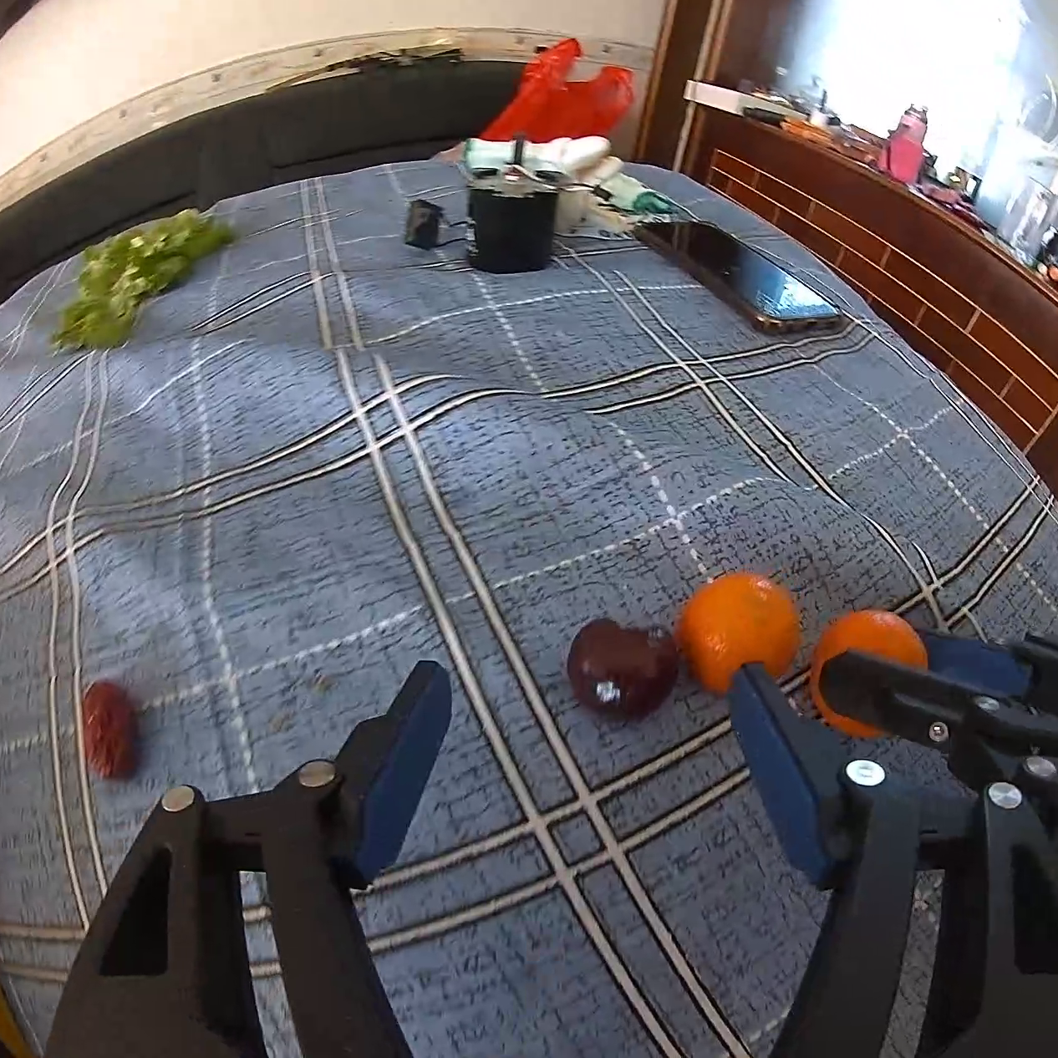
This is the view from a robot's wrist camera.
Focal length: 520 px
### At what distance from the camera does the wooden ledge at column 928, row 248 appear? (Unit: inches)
24.9 inches.

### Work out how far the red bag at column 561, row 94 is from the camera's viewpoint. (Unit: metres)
0.743 metres.

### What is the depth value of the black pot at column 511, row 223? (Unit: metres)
0.261 metres.

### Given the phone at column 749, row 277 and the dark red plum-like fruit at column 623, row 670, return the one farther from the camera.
The phone.

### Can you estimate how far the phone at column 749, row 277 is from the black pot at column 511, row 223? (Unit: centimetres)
15.9 centimetres.

